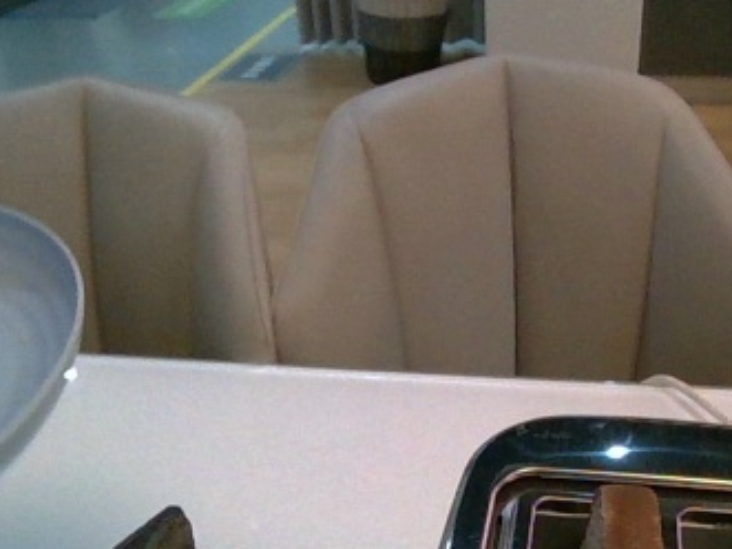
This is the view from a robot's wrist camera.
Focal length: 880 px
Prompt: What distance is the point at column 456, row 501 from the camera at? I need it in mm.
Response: 326 millimeters

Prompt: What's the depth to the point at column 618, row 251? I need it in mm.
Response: 860 millimeters

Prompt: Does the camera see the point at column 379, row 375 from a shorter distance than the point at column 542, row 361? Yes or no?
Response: Yes

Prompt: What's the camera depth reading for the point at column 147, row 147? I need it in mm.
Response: 881 millimeters

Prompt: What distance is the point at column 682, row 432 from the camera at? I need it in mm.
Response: 340 millimeters

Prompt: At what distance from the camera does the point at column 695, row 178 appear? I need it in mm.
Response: 821 millimeters

